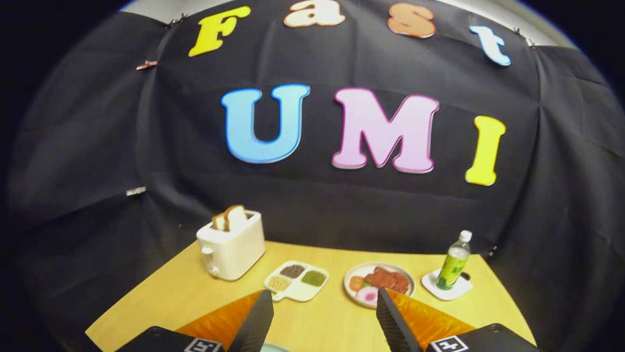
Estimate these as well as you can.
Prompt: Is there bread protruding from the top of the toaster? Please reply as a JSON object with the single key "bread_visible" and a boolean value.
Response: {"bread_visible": true}

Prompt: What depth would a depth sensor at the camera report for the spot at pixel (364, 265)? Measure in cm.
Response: 60.4 centimetres

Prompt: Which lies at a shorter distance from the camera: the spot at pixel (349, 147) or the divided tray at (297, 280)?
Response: The divided tray at (297, 280)

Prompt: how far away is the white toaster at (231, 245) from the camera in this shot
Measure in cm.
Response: 53.4 centimetres

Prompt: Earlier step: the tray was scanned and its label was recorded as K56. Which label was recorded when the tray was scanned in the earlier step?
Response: The label K56.

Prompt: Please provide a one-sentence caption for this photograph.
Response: A gripper faces a table set with food and a kitchen appliance, in front of a black cloth decorated with colourful letters.

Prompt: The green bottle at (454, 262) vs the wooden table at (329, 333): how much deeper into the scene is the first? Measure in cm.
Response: 8.4 centimetres

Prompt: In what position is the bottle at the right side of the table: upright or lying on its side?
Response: The bottle is standing upright.

